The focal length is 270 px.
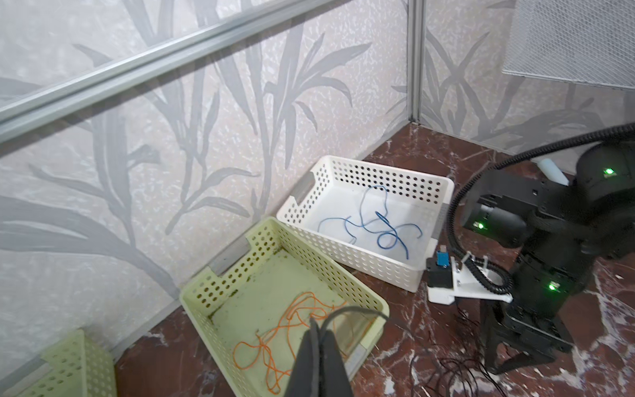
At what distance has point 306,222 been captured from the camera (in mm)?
616

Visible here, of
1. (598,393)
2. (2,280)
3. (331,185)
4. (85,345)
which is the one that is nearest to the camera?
(598,393)

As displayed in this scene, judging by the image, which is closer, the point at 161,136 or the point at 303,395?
the point at 303,395

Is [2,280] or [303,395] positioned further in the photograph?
[2,280]

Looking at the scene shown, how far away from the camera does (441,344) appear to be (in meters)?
0.405

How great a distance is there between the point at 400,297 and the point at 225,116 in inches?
17.36

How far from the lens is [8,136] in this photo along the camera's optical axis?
1.027 feet

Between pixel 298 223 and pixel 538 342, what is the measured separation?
428mm

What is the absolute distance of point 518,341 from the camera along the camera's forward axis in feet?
0.977

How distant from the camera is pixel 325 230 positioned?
59.5 centimetres

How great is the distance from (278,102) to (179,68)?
19.4 centimetres

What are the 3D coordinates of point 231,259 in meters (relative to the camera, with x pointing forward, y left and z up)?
(0.515, 0.164, -0.108)

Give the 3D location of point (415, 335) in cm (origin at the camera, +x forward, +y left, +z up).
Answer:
(42.2, -15.4, -20.0)

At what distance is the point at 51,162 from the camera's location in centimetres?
37.2

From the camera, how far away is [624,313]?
38.2 centimetres

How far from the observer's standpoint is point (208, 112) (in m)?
0.481

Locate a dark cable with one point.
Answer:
(352, 310)

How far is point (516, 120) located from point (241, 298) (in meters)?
0.753
